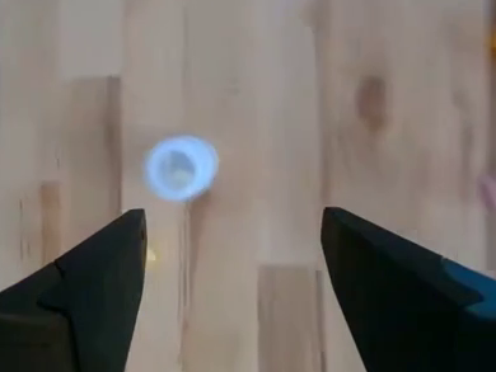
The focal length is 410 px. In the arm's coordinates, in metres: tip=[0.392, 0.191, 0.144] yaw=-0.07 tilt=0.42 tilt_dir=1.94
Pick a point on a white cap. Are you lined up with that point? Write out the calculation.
White cap: pixel (179, 166)
Spot straight below the gripper: (264, 188)
Gap right in the picture ≈ -0.053 m
Gap up in the picture ≈ 0.013 m
Picture right, in the arm's axes = (cos(yaw), sin(yaw)) = (cos(-0.07), sin(-0.07)) = (0.998, -0.070)
Picture up, in the arm's axes = (-sin(yaw), cos(yaw)) = (0.070, 0.998)
Move = gap right · picture right + gap up · picture up = -0.053 · (0.998, -0.070) + 0.013 · (0.070, 0.998) = (-0.052, 0.017) m
Goal = tip + move = (0.392, 0.191) + (-0.052, 0.017) = (0.340, 0.208) m
Distance to move = √((-0.052)² + 0.017²) = 0.055 m
Lined up (within 0.02 m)? 0.055 ≥ 0.02, so no
